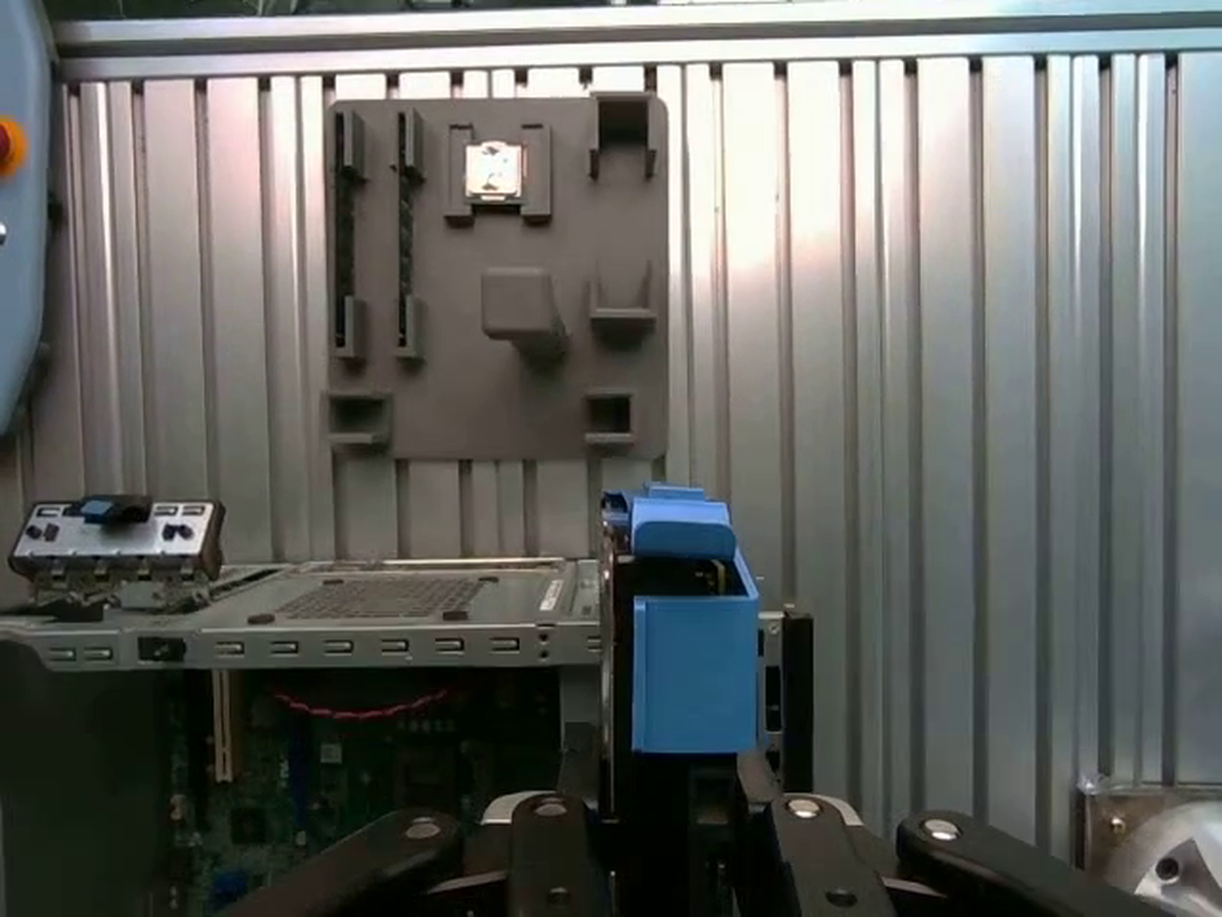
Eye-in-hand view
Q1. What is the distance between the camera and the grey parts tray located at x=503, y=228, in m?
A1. The distance from the camera to the grey parts tray located at x=503, y=228 is 0.456 m.

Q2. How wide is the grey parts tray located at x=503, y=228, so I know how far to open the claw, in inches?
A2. Width-wise, the grey parts tray located at x=503, y=228 comes in at 7.9 in.

